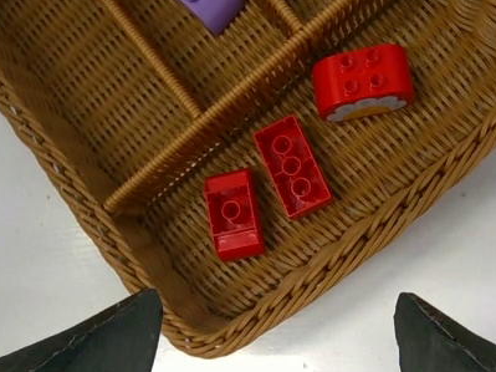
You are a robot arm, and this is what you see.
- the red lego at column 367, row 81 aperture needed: 4.2 centimeters.
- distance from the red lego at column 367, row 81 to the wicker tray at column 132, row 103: 18.3 centimeters.
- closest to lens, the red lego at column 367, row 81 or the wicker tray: The red lego.
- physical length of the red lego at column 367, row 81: 5.9 centimeters.
